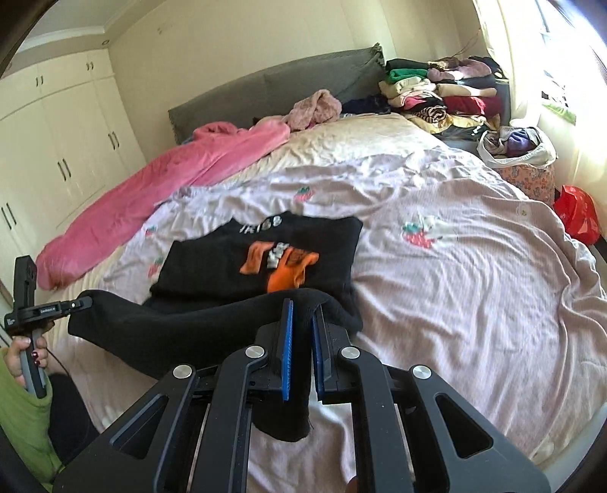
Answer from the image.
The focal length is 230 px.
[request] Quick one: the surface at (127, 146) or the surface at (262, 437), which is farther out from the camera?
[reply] The surface at (127, 146)
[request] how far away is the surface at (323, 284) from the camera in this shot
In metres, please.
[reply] 0.299 meters
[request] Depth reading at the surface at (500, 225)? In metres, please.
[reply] 0.292 meters
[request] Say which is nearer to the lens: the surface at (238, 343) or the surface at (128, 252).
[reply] The surface at (238, 343)
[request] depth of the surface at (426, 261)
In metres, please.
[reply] 0.287 meters
